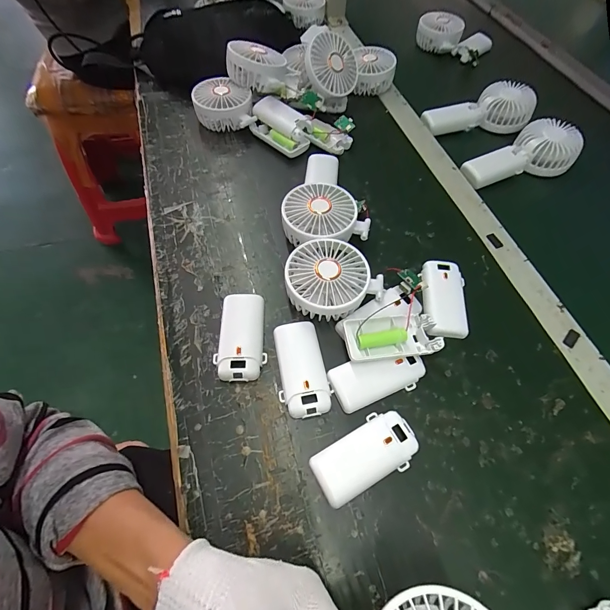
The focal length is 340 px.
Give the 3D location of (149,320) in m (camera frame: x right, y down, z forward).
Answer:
(-0.568, 0.056, 1.246)

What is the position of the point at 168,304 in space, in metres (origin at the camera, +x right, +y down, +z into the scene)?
(-0.149, -0.001, 0.372)

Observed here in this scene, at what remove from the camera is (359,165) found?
0.496 meters

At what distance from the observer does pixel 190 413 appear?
315 millimetres

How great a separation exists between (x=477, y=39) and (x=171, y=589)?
1.008 meters

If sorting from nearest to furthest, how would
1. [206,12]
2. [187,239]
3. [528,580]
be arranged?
1. [528,580]
2. [187,239]
3. [206,12]

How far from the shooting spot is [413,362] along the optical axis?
1.093 feet

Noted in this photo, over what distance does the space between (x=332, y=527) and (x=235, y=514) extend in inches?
3.14

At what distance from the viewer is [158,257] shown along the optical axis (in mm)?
405

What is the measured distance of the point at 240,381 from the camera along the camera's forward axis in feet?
1.077

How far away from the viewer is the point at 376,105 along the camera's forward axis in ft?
1.968

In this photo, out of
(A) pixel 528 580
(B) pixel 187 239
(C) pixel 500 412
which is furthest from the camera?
(B) pixel 187 239

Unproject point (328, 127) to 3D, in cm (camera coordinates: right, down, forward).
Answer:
(3.6, -27.0, 51.6)

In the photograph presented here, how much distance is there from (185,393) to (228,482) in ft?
0.295

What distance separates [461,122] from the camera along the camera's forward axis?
0.570 meters

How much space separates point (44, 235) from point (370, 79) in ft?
4.900

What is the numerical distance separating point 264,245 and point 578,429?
37.7cm

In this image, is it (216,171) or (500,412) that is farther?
(216,171)

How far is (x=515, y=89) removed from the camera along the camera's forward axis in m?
0.570

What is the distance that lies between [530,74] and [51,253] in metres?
1.682

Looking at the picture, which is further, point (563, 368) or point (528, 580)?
point (563, 368)

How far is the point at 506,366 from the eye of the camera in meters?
0.351

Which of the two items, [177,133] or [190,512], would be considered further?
[177,133]
